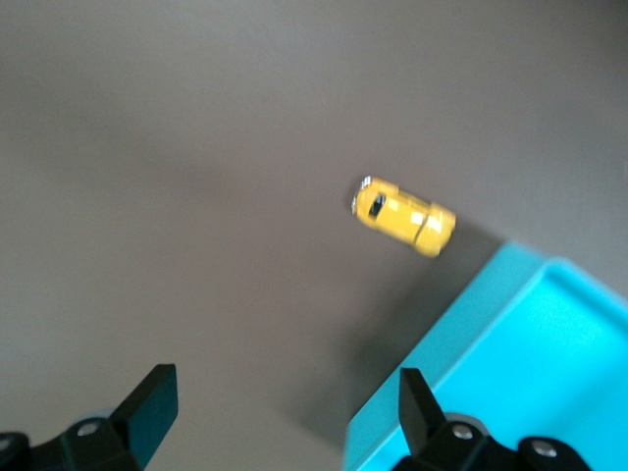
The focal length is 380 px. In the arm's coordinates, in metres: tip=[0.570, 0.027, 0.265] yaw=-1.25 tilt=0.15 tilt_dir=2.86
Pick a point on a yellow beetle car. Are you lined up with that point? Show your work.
Yellow beetle car: at (389, 210)
Where the gripper would land: (324, 234)
Error right in the image ~ 0.067 m
Error up in the image ~ 0.033 m
Image right, in the arm's axes = (cos(yaw), sin(yaw)) = (cos(-1.25), sin(-1.25)) = (0.315, -0.949)
Image up, in the arm's axes = (-sin(yaw), cos(yaw)) = (0.949, 0.315)
Move = error right * image right + error up * image up = 0.067 * (0.315, -0.949) + 0.033 * (0.949, 0.315) = (0.052, -0.053) m
Target = tip + move = (0.570, 0.027) + (0.052, -0.053) = (0.622, -0.026) m
Length of the move = sqrt(0.052**2 + (-0.053)**2) = 0.074 m
Lined up (within 0.02 m)? 0.074 >= 0.02, so no
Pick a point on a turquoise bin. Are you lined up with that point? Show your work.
Turquoise bin: at (526, 353)
Where the gripper would land: (324, 234)
Error right in the image ~ 0.232 m
Error up in the image ~ -0.138 m
Image right, in the arm's axes = (cos(yaw), sin(yaw)) = (cos(-1.25), sin(-1.25)) = (0.315, -0.949)
Image up, in the arm's axes = (-sin(yaw), cos(yaw)) = (0.949, 0.315)
Move = error right * image right + error up * image up = 0.232 * (0.315, -0.949) + (-0.138) * (0.949, 0.315) = (-0.058, -0.264) m
Target = tip + move = (0.570, 0.027) + (-0.058, -0.264) = (0.512, -0.237) m
Length of the move = sqrt((-0.058)**2 + (-0.264)**2) = 0.270 m
Lined up (within 0.02 m)? 0.270 >= 0.02, so no
